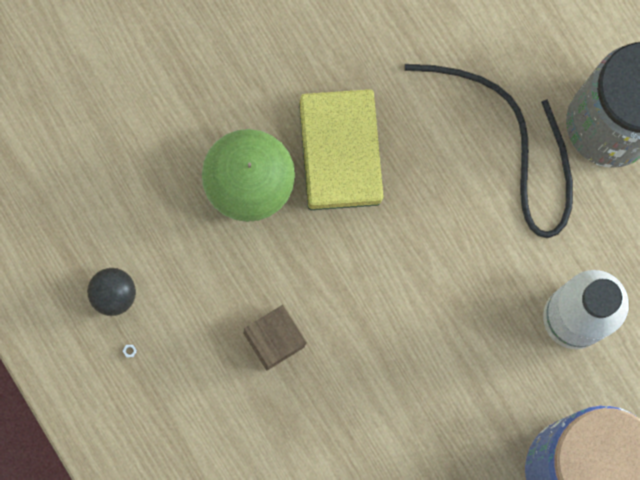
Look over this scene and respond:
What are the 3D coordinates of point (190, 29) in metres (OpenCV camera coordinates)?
(-0.110, -0.179, 1.731)

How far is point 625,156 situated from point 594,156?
33mm

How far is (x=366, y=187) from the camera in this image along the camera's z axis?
169.0cm

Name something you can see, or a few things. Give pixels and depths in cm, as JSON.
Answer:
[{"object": "ball", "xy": [111, 291], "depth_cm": 164.9}, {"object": "bottle", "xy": [585, 309], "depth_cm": 160.1}]

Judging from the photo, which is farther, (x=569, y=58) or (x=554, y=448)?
(x=569, y=58)

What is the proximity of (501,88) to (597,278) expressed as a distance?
0.208 m

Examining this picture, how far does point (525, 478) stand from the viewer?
66.32 inches

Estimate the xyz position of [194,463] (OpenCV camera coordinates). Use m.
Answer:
(-0.103, 0.183, 1.669)

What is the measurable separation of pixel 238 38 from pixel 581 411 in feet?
1.428

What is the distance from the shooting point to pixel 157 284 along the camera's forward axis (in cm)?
169.2

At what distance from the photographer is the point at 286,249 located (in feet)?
5.591

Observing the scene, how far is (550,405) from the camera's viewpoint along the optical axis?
5.565 ft

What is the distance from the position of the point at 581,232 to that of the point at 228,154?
0.311 meters

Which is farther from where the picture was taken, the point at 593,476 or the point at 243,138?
the point at 243,138

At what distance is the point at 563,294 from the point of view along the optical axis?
1.626 meters

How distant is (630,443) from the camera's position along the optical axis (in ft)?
5.112

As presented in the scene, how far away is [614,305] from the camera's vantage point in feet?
5.222
